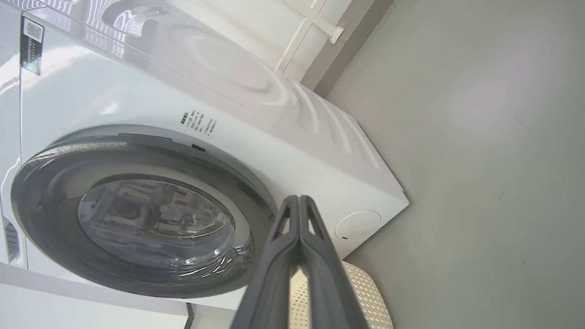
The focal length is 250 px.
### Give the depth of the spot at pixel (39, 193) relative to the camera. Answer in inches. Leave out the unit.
13.2

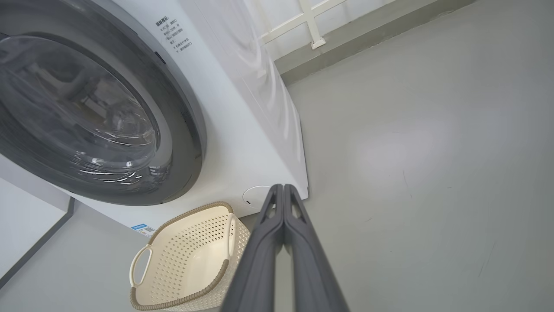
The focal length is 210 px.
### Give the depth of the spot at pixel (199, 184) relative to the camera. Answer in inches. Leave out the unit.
19.4

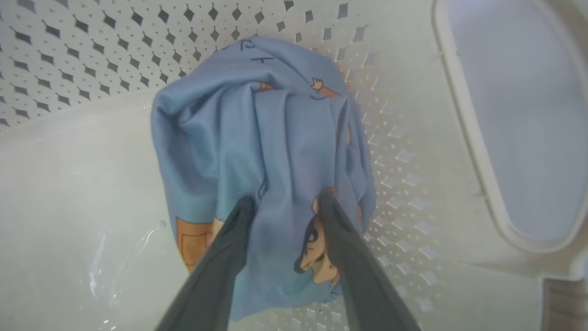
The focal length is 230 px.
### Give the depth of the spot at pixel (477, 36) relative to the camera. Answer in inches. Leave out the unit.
9.6

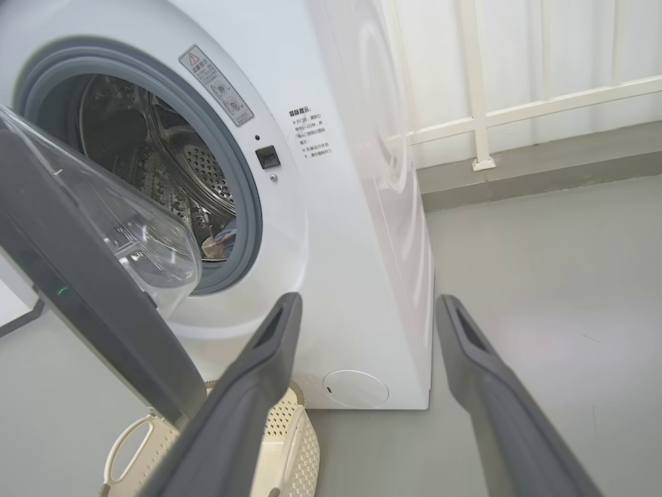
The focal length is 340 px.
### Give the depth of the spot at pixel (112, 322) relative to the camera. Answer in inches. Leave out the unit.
8.0

